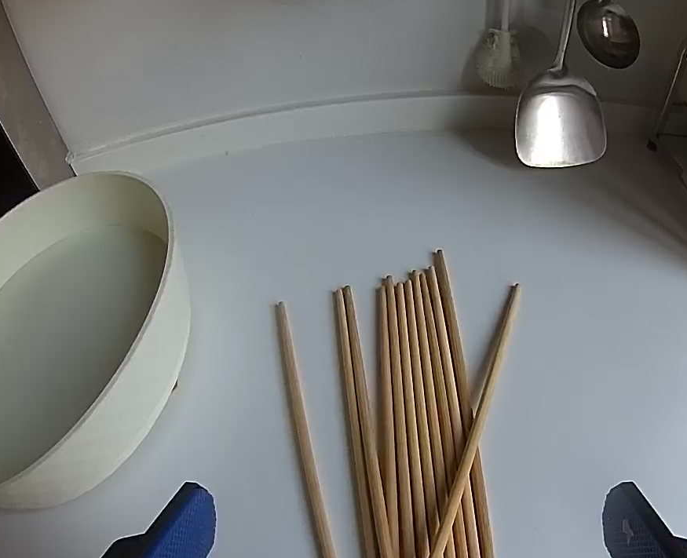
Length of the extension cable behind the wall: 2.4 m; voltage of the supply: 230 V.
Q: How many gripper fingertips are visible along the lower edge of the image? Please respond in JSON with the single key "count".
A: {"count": 2}
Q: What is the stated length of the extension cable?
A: The stated length is 2.4 m.
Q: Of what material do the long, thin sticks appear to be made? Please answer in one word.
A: Wood
Q: What's the range from the camera to the surface at <517, 68>?
A: 16.6 inches
Q: farther from camera: the surface at <550, 237> or the surface at <332, 357>?
A: the surface at <550, 237>
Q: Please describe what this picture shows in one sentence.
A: A group of long, slender sticks lies on a white surface beside a pale oval container, with kitchen utensils hanging in the background.
Q: What distance separates the ladle at <608, 30> from the surface at <432, 370>?
A: 13.1 inches
